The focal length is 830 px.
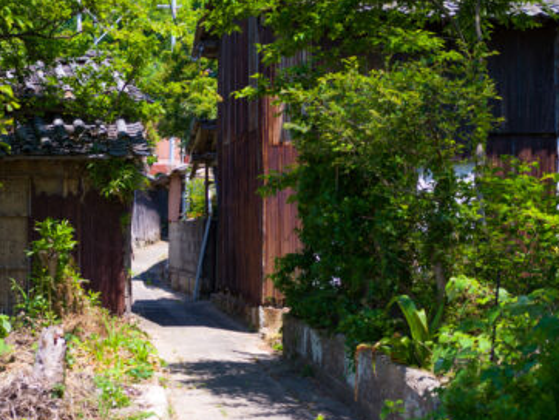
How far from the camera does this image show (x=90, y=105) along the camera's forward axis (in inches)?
413

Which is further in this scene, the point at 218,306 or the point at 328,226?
the point at 218,306

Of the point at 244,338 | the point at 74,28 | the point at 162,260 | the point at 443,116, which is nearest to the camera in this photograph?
the point at 443,116

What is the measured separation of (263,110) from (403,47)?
536 cm

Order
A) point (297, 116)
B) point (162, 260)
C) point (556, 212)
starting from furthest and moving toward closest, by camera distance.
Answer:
point (162, 260), point (297, 116), point (556, 212)

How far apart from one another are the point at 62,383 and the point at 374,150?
3.68 metres

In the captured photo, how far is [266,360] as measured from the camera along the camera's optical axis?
1140 cm

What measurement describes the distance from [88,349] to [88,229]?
274 cm

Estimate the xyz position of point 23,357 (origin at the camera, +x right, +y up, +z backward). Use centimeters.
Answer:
(-260, -150, -822)

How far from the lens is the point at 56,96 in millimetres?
10738

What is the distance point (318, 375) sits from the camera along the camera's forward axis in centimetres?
983

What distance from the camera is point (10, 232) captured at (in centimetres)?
1118

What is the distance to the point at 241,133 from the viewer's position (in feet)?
53.3

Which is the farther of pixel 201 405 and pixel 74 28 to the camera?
pixel 74 28

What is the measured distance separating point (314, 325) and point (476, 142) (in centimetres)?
318

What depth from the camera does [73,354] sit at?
8675 millimetres

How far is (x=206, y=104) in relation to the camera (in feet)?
76.9

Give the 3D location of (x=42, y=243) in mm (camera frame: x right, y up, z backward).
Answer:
(-3020, -420, -10368)

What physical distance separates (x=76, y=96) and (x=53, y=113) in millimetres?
1299

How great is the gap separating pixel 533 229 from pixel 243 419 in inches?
128

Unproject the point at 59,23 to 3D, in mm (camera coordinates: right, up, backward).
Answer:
(-2849, 2410, -10664)

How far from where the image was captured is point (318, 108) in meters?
8.46
